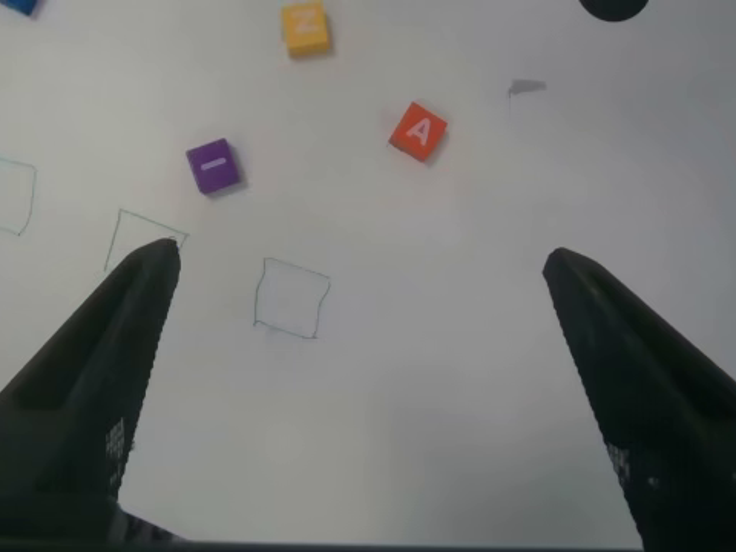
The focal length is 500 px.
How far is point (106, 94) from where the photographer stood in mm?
345

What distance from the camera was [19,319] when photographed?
0.34 m

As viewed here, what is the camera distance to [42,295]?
33.8 centimetres

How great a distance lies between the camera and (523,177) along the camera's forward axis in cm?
38.3

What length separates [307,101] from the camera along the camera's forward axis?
1.192ft

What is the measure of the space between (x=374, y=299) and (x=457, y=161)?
11.9cm

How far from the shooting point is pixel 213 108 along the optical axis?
13.96 inches

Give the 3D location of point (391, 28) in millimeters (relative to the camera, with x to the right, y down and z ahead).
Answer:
(17, -183, 371)

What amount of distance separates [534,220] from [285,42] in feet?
0.74

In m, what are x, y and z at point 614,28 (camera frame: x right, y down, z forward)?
(0.184, -0.187, 0.393)

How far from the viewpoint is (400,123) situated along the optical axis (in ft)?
1.17

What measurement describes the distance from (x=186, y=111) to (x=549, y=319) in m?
0.31

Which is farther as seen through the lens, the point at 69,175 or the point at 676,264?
the point at 676,264

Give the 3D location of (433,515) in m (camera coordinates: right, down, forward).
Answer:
(0.048, 0.178, 0.372)

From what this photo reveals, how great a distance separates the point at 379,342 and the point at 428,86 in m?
0.19

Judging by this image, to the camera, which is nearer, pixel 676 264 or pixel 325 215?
pixel 325 215

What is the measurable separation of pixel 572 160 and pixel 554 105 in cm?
4.4

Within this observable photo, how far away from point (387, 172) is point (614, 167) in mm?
172

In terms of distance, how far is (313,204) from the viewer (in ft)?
1.19

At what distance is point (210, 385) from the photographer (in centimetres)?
35.3

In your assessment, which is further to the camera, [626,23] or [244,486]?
[626,23]
